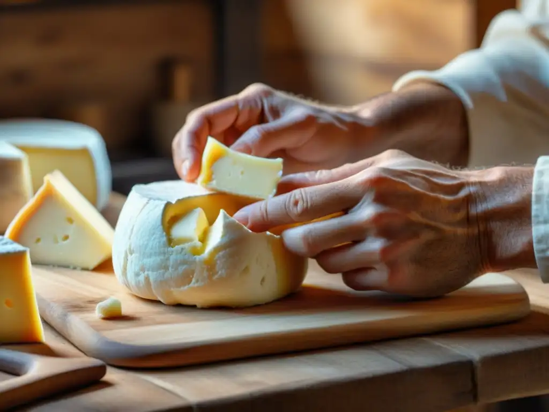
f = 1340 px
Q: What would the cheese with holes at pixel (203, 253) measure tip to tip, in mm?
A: 138mm
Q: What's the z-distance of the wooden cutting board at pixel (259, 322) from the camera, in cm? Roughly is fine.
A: 92cm
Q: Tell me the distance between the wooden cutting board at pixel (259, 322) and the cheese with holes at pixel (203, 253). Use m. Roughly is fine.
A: 0.07m
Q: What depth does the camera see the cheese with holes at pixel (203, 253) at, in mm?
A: 950mm
